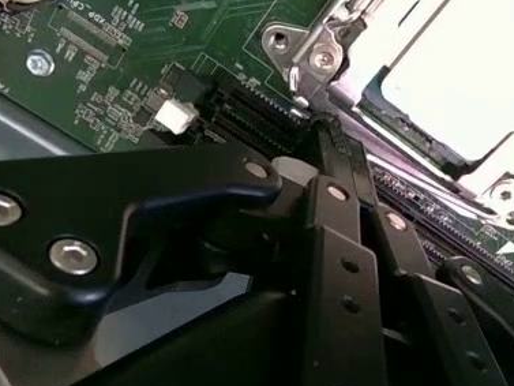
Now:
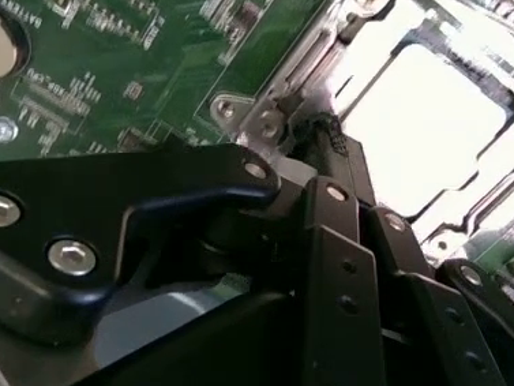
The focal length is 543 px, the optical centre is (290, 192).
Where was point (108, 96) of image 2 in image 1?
[151, 26]
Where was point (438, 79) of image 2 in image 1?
[512, 5]
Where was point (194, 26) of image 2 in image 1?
out of view
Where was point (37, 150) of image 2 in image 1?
[74, 87]
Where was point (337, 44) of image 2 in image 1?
out of view
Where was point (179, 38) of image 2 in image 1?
out of view
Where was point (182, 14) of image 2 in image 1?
out of view
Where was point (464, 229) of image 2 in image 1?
out of view
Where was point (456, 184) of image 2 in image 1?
out of view
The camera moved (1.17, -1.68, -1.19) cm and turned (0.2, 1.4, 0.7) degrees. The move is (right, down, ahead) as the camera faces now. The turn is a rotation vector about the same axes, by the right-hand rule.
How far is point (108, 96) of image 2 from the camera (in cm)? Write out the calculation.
Match in image 1: (151, 26)
Lens distortion: small
With the camera's turn undone = (151, 26) rotated by (-0.2, -1.4, -0.7) degrees = (135, 29)
Parallax in y = 29 - 96 = -67 px
Pixels from centre = 29 - 192 = -163 px
Depth = (focal length · move down - pixels from centre · move ahead) / parallax = (543 · (-1.68) - (-163) · (-1.19)) / (-67) = (-912.24 - 193.97) / (-67) = -1106.21 / (-67) = 16.5 cm
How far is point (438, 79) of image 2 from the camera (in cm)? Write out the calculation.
Match in image 1: (512, 5)
Lens distortion: small
With the camera's turn undone = (512, 5) rotated by (-0.2, -1.4, -0.7) degrees = (494, 6)
Parallax in y = 6 - 79 = -73 px
Pixels from centre = 6 - 192 = -186 px
Depth = (focal length · move down - pixels from centre · move ahead) / parallax = (543 · (-1.68) - (-186) · (-1.19)) / (-73) = (-912.24 - 221.34) / (-73) = -1133.58 / (-73) = 15.5 cm
